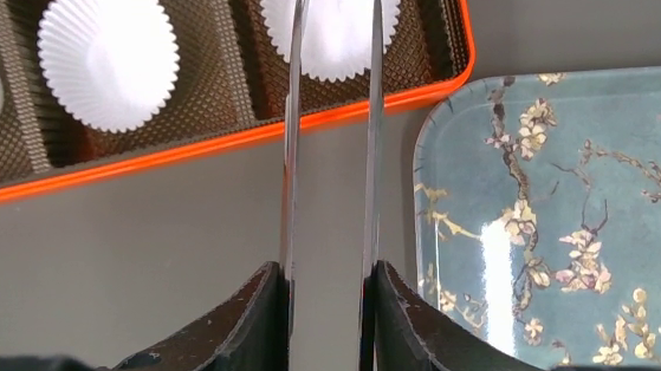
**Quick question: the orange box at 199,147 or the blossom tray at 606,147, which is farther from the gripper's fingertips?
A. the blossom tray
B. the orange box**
A

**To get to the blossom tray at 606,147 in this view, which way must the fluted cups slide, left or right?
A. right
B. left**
A

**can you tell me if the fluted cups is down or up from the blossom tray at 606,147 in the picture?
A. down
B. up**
B

